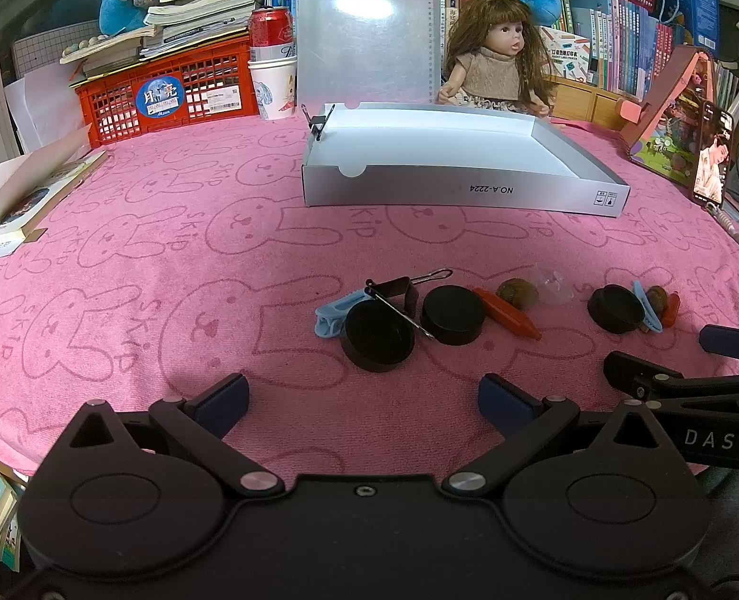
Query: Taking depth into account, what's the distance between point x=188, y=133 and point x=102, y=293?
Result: Approx. 389 millimeters
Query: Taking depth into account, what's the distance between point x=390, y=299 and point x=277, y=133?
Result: Approx. 345 millimeters
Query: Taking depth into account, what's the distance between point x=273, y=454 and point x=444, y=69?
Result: Approx. 581 millimeters
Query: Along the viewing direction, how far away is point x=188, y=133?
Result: Approx. 468 millimeters
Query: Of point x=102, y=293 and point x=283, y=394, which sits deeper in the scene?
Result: Point x=102, y=293
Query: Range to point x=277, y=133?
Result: Approx. 423 millimeters
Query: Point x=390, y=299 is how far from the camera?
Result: Approx. 194 millimeters
